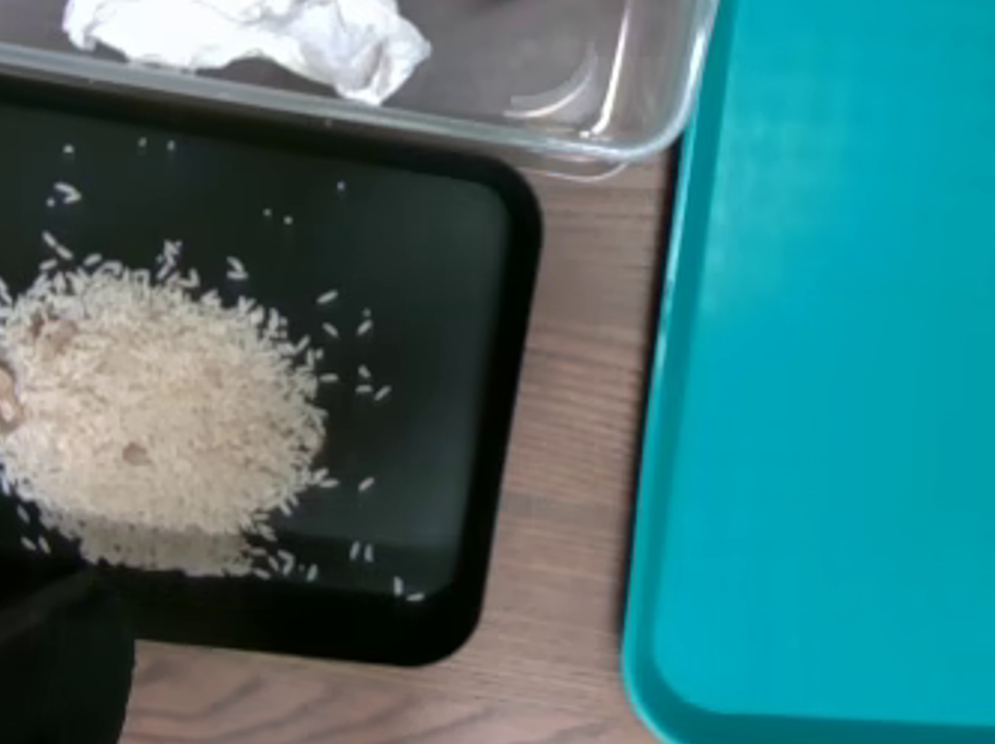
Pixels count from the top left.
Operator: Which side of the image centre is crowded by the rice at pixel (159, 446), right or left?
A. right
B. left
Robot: B. left
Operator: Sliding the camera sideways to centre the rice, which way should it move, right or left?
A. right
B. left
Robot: B. left
